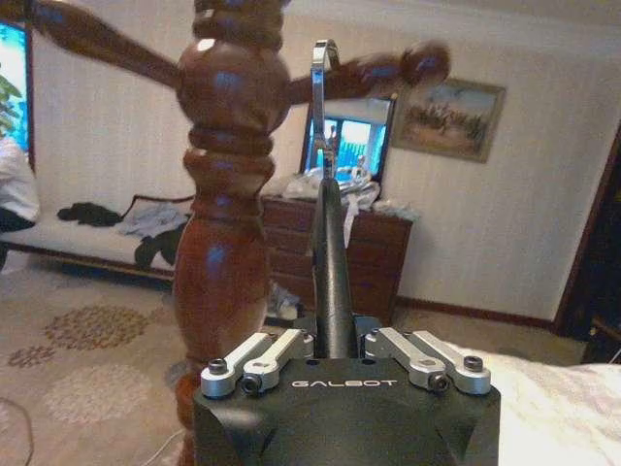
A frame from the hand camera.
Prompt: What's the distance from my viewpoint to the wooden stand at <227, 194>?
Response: 1.0 feet.

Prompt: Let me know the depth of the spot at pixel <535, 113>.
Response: Its depth is about 10.1 feet.

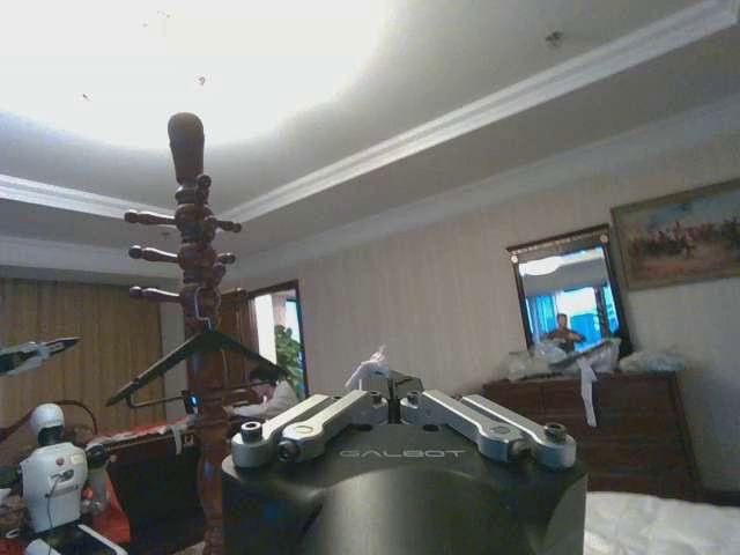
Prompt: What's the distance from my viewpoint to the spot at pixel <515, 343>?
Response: 11.8 feet.

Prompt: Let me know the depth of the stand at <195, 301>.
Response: Its depth is about 3.2 feet.

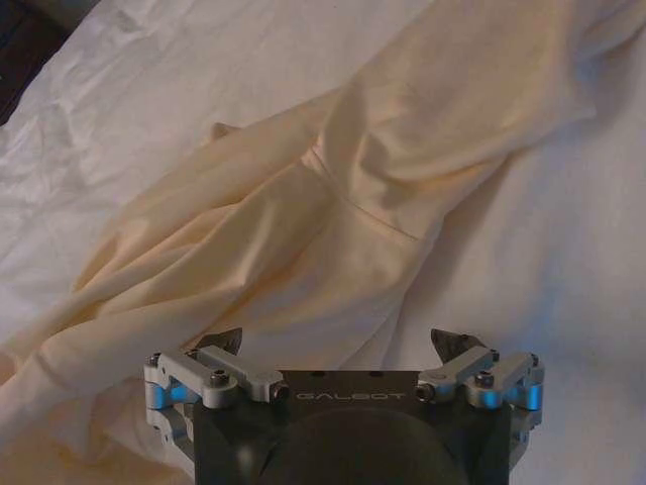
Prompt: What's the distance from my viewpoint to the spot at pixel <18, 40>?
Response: 7.6 feet.

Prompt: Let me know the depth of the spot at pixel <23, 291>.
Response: Its depth is about 2.0 feet.

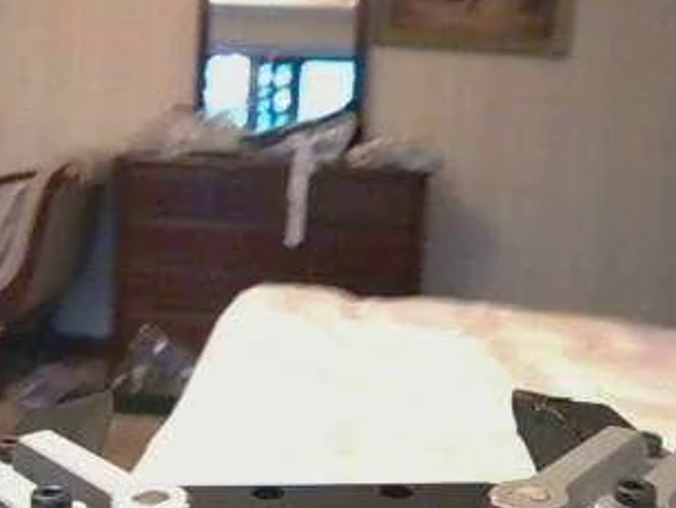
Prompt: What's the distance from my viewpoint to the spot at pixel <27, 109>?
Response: 11.9 feet.

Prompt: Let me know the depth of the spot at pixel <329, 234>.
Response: Its depth is about 10.6 feet.

